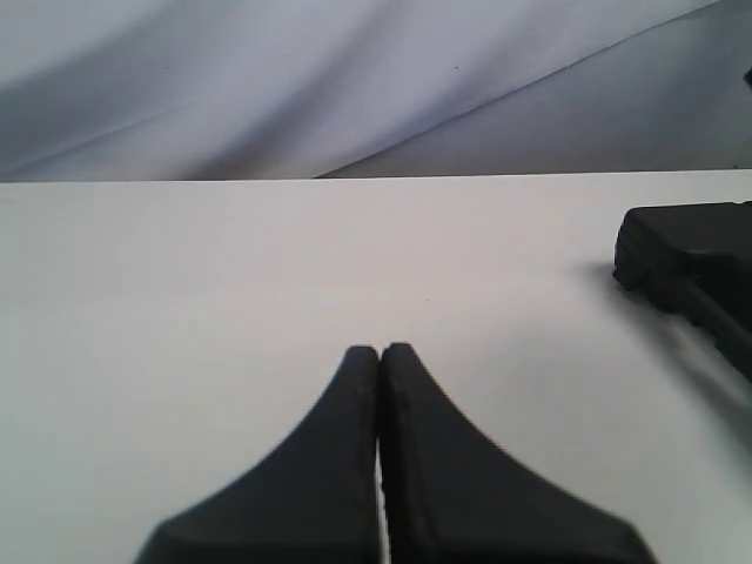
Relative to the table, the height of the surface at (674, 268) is 5 cm.
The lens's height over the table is 28 cm.
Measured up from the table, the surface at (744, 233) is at 6 cm.
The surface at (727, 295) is 4 cm above the table.
